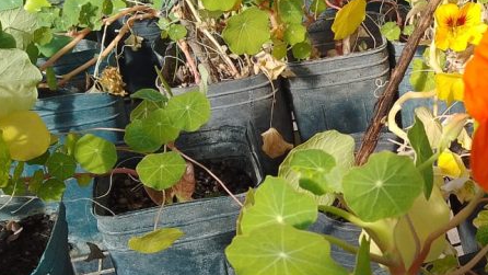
### Checking: how far is the spot at (384, 187) from my camera right now? Roughly is fine. Answer in a sentence.
Relative to the camera, the spot at (384, 187) sits at a depth of 37 cm.

### So how far is the large green leaf near (286, 264) from the black plastic plant pot near (82, 123)? Roughly is fine. Answer in a sentence.
Measured in 3D, the distance from the large green leaf near (286, 264) to the black plastic plant pot near (82, 123) is 36 cm.

### In terms of distance to the camera, which is greater: the large green leaf near (286, 264) or the black plastic plant pot near (82, 123)? Answer in a sentence.
Of the large green leaf near (286, 264) and the black plastic plant pot near (82, 123), the one farther from the camera is the black plastic plant pot.

### what is the distance from camera to the spot at (326, 119) minus the distance to the spot at (94, 159)
Roughly is fine. Answer in a sentence.
The difference in camera distance, the spot at (326, 119) minus the spot at (94, 159), is 24 cm.

